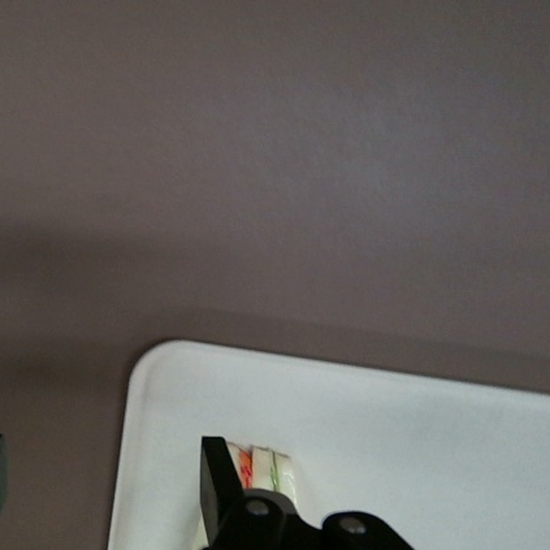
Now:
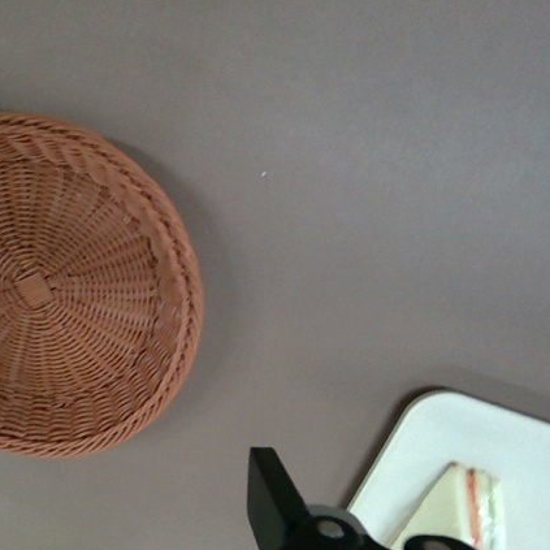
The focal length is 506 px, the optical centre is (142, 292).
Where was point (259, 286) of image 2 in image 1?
out of view
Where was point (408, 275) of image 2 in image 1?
[80, 193]
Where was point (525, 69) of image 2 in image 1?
out of view
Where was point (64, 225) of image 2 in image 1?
out of view
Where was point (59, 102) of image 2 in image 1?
out of view
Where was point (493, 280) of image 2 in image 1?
[185, 177]
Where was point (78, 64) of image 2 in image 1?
out of view
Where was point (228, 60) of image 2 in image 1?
out of view
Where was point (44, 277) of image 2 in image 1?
out of view
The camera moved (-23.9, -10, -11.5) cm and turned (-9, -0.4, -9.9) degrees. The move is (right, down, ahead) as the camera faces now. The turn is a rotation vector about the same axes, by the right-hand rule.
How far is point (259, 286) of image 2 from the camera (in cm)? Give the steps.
In image 1: out of view, so can't triangulate
Depth ≈ 43.2 cm
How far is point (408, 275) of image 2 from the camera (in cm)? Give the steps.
In image 1: (80, 193)
Lens distortion: small
Corrected for the turn = (80, 193) rotated by (9, 0.4, 9.9) degrees = (107, 98)
Disparity in x = 107 − 408 = -301 px
Pixels from centre = 107 − 142 = -35 px
Depth = (focal length × move right − pixels from centre × move ahead) / disparity = (506 × (-23.9) − (-35) × (-11.5)) / (-301) = (-12093.4 − 402.5) / (-301) = -12495.9 / (-301) = 41.5 cm
